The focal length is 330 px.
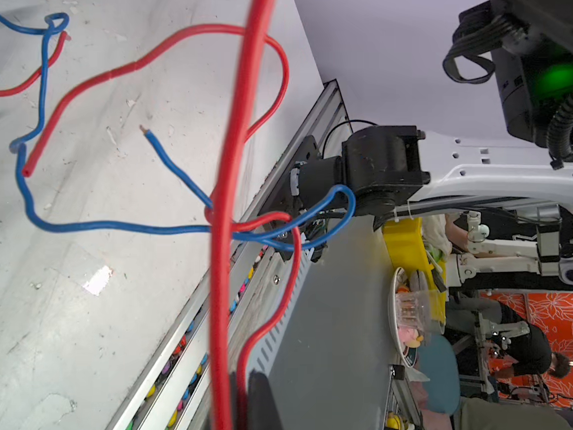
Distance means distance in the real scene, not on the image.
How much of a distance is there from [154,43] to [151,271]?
17.5cm

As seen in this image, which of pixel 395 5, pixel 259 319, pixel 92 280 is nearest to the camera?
pixel 92 280

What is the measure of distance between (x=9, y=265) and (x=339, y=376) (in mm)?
455

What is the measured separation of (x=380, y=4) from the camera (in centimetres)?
58.3

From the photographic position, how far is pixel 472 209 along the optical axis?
418 mm

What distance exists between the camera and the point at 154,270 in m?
0.240

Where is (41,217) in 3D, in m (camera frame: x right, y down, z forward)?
(-0.139, 0.001, 0.174)

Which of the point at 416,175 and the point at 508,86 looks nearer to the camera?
the point at 508,86

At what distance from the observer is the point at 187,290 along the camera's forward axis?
0.873ft

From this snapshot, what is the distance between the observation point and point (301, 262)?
452mm

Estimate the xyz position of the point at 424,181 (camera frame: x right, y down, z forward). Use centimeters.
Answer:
(13.6, -3.3, 36.3)

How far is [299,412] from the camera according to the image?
15.71 inches

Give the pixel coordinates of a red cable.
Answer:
(223, 271)

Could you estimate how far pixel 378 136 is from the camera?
1.247ft

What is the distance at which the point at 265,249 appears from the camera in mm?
387

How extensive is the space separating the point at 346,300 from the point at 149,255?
397 mm

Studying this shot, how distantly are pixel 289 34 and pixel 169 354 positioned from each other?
0.462m

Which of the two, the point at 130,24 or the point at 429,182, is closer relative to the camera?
the point at 130,24
